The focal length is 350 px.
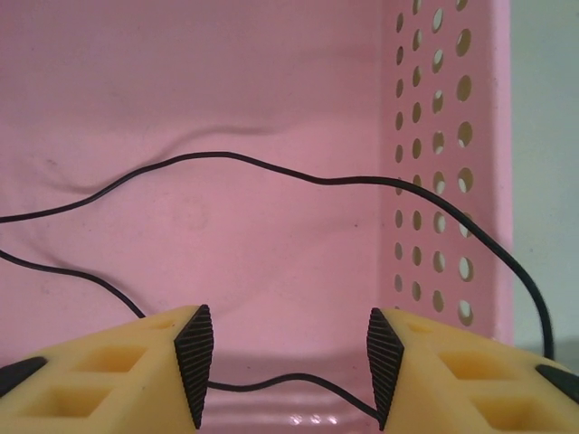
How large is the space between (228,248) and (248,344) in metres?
0.05

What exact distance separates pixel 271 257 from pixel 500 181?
10.6 centimetres

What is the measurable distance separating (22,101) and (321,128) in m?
0.14

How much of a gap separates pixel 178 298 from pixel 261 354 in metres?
0.05

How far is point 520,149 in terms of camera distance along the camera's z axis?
0.614 ft

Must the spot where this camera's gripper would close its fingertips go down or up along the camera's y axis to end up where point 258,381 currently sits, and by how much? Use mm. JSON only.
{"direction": "down", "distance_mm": 54}

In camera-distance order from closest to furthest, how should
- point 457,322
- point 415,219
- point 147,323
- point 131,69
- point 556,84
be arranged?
point 147,323, point 457,322, point 415,219, point 131,69, point 556,84

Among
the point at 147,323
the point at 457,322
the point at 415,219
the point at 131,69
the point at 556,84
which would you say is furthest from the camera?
the point at 556,84

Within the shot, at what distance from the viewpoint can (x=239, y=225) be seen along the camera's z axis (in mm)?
174

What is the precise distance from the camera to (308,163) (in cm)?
17.5

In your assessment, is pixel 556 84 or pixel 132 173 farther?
pixel 556 84

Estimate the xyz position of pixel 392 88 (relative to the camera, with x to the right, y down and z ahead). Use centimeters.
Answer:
(4.9, -6.0, 16.5)

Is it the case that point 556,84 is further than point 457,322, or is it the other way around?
point 556,84

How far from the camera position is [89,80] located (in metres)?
0.17

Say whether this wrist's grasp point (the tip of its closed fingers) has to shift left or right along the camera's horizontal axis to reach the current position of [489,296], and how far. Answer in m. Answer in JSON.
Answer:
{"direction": "right", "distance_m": 0.060}

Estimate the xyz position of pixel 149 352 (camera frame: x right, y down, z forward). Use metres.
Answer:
(-0.027, 0.027, 0.069)

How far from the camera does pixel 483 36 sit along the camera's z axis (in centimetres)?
10.4

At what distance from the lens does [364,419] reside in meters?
0.18

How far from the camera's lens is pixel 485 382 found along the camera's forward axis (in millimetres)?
60

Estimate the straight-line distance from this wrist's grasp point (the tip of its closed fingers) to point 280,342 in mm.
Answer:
89

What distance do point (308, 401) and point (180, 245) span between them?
104 mm

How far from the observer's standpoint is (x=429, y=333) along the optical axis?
76 millimetres

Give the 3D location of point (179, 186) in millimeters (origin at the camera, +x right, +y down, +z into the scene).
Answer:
(-52, -14, 171)

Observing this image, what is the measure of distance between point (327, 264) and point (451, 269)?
67 mm

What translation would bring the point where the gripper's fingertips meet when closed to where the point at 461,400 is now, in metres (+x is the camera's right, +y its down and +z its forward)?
(0.027, 0.000, -0.039)

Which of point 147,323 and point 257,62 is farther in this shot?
point 257,62

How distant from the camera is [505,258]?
0.10m
